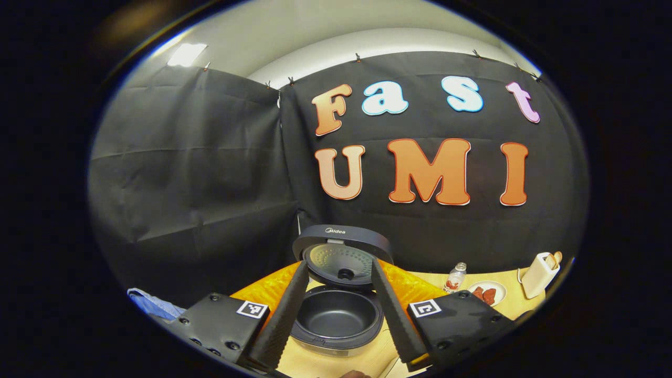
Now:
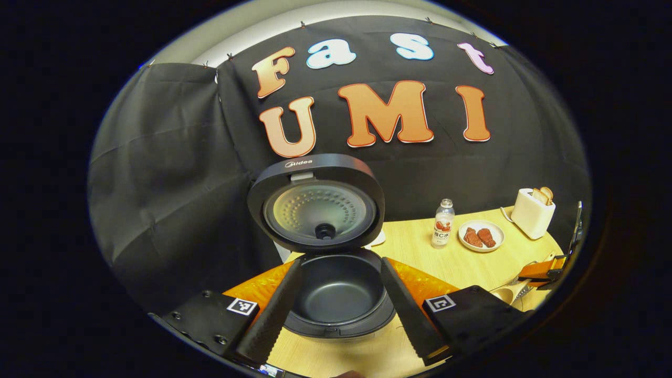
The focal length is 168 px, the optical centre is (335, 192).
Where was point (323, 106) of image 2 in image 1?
[373, 157]
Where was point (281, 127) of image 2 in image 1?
[333, 169]
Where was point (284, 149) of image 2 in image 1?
[333, 190]
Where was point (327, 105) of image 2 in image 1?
[377, 156]
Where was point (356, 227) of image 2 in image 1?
[369, 277]
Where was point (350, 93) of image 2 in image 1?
[398, 148]
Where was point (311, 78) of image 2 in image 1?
[365, 124]
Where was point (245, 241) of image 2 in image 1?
[277, 258]
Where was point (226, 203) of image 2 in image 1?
[270, 224]
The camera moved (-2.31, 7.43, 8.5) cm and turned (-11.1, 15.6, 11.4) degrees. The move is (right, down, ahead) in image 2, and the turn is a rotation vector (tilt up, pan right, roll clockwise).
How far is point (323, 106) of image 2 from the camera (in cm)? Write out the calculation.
Match in image 1: (373, 157)
Lens distortion: too large to triangulate
Estimated depth ~ 63.9 cm
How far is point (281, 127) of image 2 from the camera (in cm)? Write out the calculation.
Match in image 1: (333, 169)
Lens distortion: too large to triangulate
Estimated depth ~ 74.0 cm
